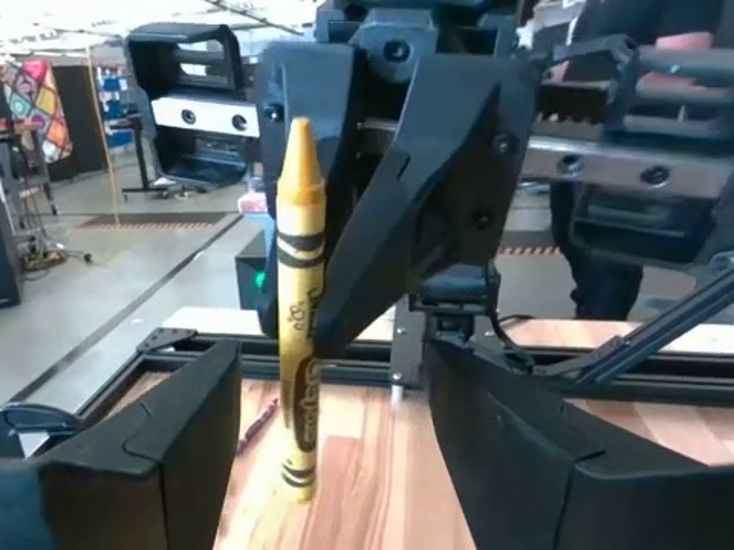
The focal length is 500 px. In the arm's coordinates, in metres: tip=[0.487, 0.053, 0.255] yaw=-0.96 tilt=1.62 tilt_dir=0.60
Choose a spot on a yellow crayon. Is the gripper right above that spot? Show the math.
Yellow crayon: at (297, 306)
Spot straight below the gripper: (340, 365)
Error right in the picture: about -0.009 m
Error up in the picture: about -0.012 m, after correcting for the viewing angle (in raw pixels, the point is above the landing spot)
Picture right, in the arm's axes = (cos(yaw), sin(yaw)) = (cos(-0.96), sin(-0.96)) = (0.574, -0.819)
Picture up, in the arm's axes = (-sin(yaw), cos(yaw)) = (0.819, 0.574)
Move = error right * picture right + error up * picture up = -0.009 * (0.574, -0.819) + (-0.012) * (0.819, 0.574) = (-0.015, 0.000) m
New position = tip + move = (0.487, 0.053) + (-0.015, 0.000) = (0.472, 0.053) m
Length of the move = sqrt((-0.015)^2 + 0.000^2) = 0.015 m
Lined up (within 0.02 m)? 0.015 < 0.02, so yes
